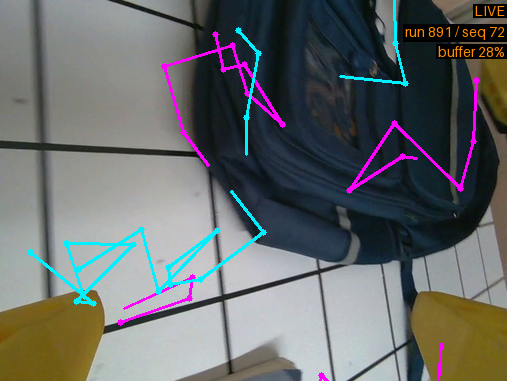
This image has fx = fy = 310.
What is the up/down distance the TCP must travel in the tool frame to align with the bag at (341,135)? Up 0.8 cm.
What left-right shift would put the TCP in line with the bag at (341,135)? Right 6.3 cm.
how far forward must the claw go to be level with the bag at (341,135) Approx. 15.5 cm.
